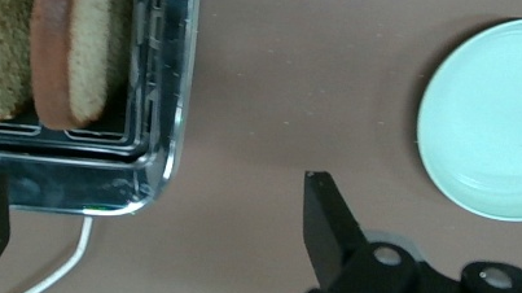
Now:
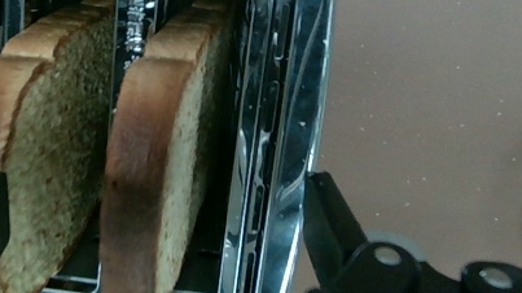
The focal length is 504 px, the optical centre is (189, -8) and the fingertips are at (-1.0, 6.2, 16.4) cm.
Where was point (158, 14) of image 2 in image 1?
out of view
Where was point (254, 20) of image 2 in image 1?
out of view
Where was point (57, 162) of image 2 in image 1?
[7, 31]
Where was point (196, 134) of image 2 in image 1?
[107, 11]
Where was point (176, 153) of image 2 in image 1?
[84, 7]
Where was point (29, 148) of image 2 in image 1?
out of view
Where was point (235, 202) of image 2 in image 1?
[135, 61]
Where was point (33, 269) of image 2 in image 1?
out of view
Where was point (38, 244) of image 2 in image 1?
out of view
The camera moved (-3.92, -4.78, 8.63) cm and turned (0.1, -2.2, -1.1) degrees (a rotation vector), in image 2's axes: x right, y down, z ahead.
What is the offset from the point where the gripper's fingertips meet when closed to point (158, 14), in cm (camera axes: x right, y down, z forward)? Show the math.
Match in image 1: out of view, so can't triangulate
Depth ≈ 19.4 cm
Right of the camera = (x - centre x) × depth / focal length = (158 - 189) × 19.4 / 504 = -1.2 cm
Down from the camera = (y - centre y) × depth / focal length = (14 - (-8)) × 19.4 / 504 = 0.8 cm
From the fingertips = (right, down, depth) - fingertips = (-1.2, 0.8, 19.4) - (-1.0, 6.2, 16.4) = (-0.2, -5.4, 3.0) cm
Between the fingers? no
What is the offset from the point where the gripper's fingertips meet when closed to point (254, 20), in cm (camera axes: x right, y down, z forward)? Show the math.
Match in image 1: out of view, so can't triangulate
Depth ≈ 19.3 cm
Right of the camera = (x - centre x) × depth / focal length = (254 - 189) × 19.3 / 504 = 2.5 cm
Down from the camera = (y - centre y) × depth / focal length = (20 - (-8)) × 19.3 / 504 = 1.1 cm
From the fingertips = (right, down, depth) - fingertips = (2.5, 1.1, 19.3) - (-1.0, 6.2, 16.4) = (3.5, -5.1, 2.9) cm
Between the fingers? no
